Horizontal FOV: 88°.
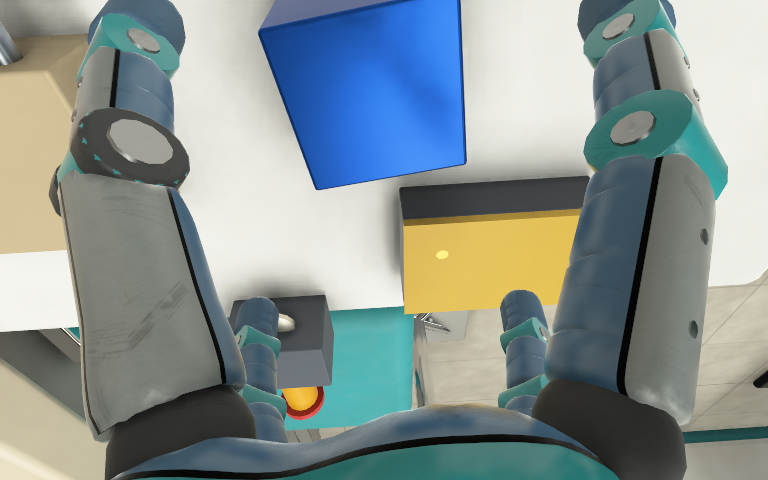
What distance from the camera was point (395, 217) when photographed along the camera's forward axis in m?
0.292

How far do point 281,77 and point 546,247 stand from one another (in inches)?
7.49

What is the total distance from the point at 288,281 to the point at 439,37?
23.2cm

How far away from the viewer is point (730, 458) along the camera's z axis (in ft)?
9.546

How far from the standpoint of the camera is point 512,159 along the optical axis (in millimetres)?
262

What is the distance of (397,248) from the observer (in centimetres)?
31.4

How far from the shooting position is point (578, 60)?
0.219 m

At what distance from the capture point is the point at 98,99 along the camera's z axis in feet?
0.201

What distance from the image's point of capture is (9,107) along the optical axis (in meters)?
0.172

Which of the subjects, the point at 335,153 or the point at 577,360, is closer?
the point at 577,360

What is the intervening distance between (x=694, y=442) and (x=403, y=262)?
3.857m

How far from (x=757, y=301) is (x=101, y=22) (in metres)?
2.581

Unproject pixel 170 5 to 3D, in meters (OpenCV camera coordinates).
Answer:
(-0.046, -0.051, 0.087)

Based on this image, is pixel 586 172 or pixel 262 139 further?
pixel 586 172

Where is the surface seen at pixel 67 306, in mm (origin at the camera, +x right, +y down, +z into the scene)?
(-270, 57, 343)

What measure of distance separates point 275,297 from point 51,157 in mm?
193

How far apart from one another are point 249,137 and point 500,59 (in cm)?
15.0

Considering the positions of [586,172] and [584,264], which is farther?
[586,172]

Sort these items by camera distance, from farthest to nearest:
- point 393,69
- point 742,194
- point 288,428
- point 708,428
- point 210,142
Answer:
point 708,428 > point 288,428 > point 742,194 > point 210,142 > point 393,69

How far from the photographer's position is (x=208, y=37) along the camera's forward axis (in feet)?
0.664

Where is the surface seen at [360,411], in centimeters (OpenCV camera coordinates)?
(-5.1, 37.1, 86.9)

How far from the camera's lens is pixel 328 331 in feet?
1.148

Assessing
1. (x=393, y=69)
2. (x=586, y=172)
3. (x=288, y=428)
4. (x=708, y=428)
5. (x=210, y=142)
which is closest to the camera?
(x=393, y=69)
